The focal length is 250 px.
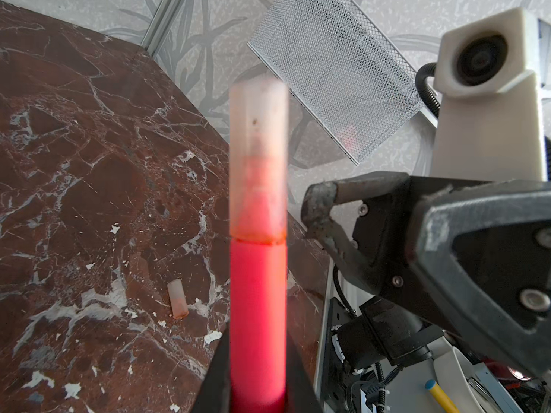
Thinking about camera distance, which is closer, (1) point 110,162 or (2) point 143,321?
(2) point 143,321

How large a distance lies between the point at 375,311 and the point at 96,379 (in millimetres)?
346

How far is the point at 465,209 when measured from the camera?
0.077 m

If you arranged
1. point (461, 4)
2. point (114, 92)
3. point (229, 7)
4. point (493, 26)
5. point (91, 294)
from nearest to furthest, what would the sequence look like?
point (493, 26)
point (91, 294)
point (114, 92)
point (461, 4)
point (229, 7)

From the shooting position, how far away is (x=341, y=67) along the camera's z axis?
22.05 inches

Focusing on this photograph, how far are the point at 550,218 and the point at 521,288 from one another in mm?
26

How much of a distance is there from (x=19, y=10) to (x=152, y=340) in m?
0.518

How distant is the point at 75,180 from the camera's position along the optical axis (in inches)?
10.60

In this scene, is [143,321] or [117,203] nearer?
[143,321]

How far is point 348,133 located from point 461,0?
310mm

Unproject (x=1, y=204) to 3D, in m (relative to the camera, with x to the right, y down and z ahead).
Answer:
(-0.242, -0.002, 0.204)

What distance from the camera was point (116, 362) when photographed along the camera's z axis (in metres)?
0.203

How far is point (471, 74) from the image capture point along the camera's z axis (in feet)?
0.438

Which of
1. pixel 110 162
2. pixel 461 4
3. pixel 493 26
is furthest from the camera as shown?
pixel 461 4

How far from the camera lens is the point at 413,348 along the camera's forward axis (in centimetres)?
34.6

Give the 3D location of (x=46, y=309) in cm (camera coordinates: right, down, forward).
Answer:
(-18.1, 7.6, 18.8)

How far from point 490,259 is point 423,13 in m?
0.618

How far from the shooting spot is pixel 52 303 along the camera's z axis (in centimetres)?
19.3

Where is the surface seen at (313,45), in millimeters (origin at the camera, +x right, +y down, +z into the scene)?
(83, -337, 559)

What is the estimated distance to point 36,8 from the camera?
42.3 cm

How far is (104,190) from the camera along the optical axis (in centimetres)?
28.9

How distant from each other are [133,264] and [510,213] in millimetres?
294

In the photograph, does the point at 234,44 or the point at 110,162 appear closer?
the point at 110,162
